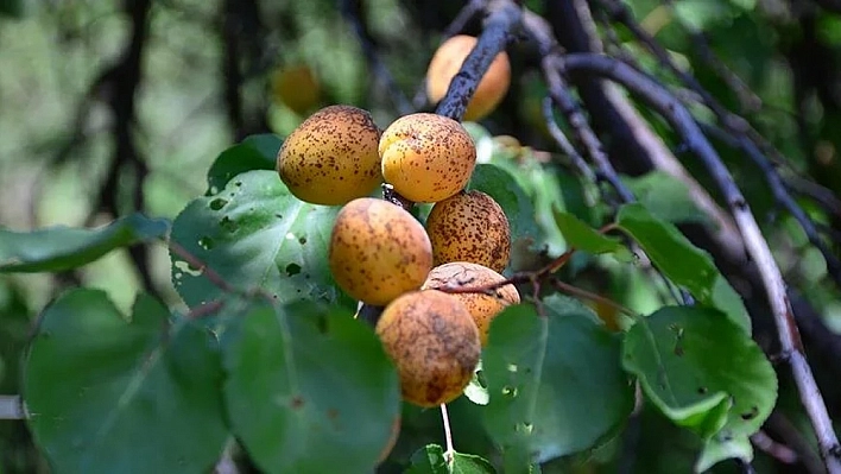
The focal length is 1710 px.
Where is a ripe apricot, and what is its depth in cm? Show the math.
Position in the image: (430, 346)
Edge pixels: (413, 291), (447, 402)
Apparent span = sqrt((447 - 413)^2 + (402 - 291)^2) = 116 px
Actual span ≈ 3.7 cm
Distance from the camera = focal length * actual span / apparent span = 1710 * 3.7 / 116 = 54.5 cm
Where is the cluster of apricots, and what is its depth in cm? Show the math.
Position in the image: (402, 240)
Edge pixels: (366, 112), (455, 397)
Apparent span = sqrt((455 - 366)^2 + (397 - 112)^2) = 299 px
Actual span ≈ 10.7 cm
Distance from the camera = focal length * actual span / apparent span = 1710 * 10.7 / 299 = 61.2 cm
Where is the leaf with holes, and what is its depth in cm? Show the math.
Position in the image: (255, 241)
Edge pixels: (172, 234), (327, 248)
Apparent span = sqrt((327 - 172)^2 + (248 - 234)^2) = 156 px
Actual span ≈ 6.3 cm
Distance from the camera = focal length * actual span / apparent span = 1710 * 6.3 / 156 = 69.1 cm
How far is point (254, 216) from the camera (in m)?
0.70
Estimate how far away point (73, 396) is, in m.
0.53
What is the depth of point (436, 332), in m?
0.54
